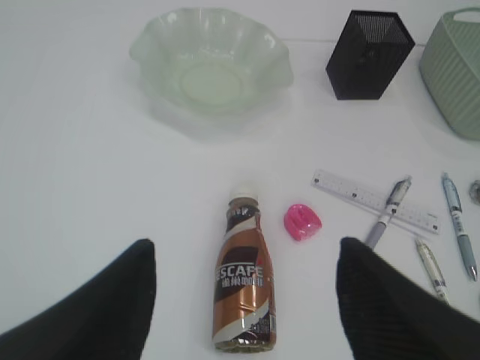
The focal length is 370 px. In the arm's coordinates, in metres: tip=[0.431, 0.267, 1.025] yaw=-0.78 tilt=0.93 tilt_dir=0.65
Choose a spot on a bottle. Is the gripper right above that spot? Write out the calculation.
Bottle: pixel (244, 301)
Going straight down, the gripper lands at: (188, 351)
Error right in the picture ≈ 0.041 m
Error up in the picture ≈ 0.034 m
Picture right, in the arm's axes = (cos(yaw), sin(yaw)) = (cos(-0.78), sin(-0.78)) = (0.711, -0.703)
Picture up, in the arm's axes = (-sin(yaw), cos(yaw)) = (0.703, 0.711)
Move = error right * picture right + error up * picture up = 0.041 * (0.711, -0.703) + 0.034 * (0.703, 0.711) = (0.053, -0.005) m
Goal = tip + move = (0.431, 0.267) + (0.053, -0.005) = (0.484, 0.262) m
Distance to move = sqrt(0.053^2 + (-0.005)^2) = 0.053 m
Lined up (within 0.02 m)? 0.053 >= 0.02, so no
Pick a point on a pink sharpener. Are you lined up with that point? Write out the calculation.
Pink sharpener: pixel (302, 223)
Going straight down, the gripper lands at: (188, 351)
Error right in the picture ≈ 0.118 m
Error up in the picture ≈ 0.132 m
Picture right, in the arm's axes = (cos(yaw), sin(yaw)) = (cos(-0.78), sin(-0.78)) = (0.711, -0.703)
Picture up, in the arm's axes = (-sin(yaw), cos(yaw)) = (0.703, 0.711)
Move = error right * picture right + error up * picture up = 0.118 * (0.711, -0.703) + 0.132 * (0.703, 0.711) = (0.177, 0.011) m
Goal = tip + move = (0.431, 0.267) + (0.177, 0.011) = (0.608, 0.278) m
Distance to move = sqrt(0.177^2 + 0.011^2) = 0.177 m
Lined up (within 0.02 m)? 0.177 >= 0.02, so no
